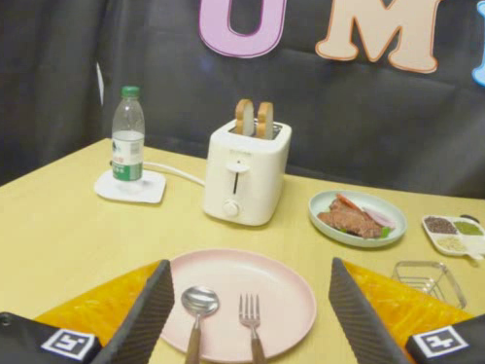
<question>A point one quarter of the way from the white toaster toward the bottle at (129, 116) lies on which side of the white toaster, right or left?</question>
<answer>left</answer>
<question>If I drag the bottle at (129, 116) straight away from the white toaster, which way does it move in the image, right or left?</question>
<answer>left</answer>
